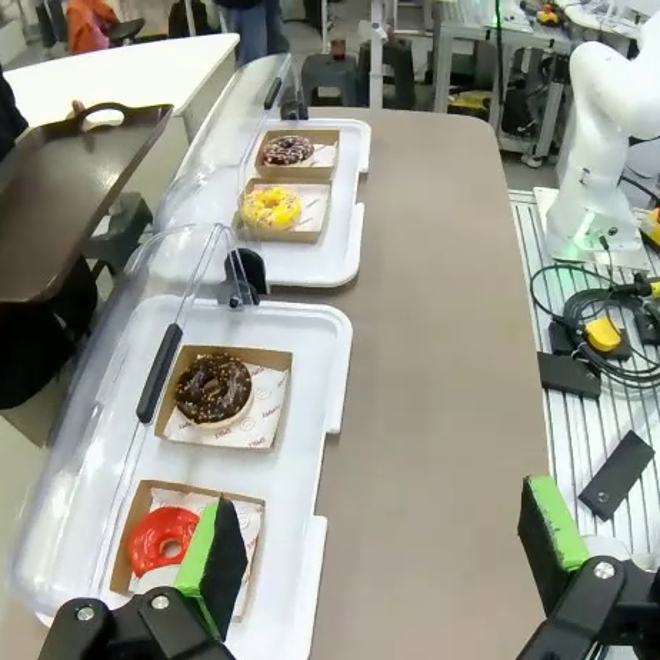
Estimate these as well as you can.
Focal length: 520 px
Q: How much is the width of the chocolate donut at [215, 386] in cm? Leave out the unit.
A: 9.0
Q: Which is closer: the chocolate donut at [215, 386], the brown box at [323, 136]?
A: chocolate donut
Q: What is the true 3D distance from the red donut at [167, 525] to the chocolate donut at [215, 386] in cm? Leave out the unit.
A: 17.5
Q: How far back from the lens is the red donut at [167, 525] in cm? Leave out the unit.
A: 49.1
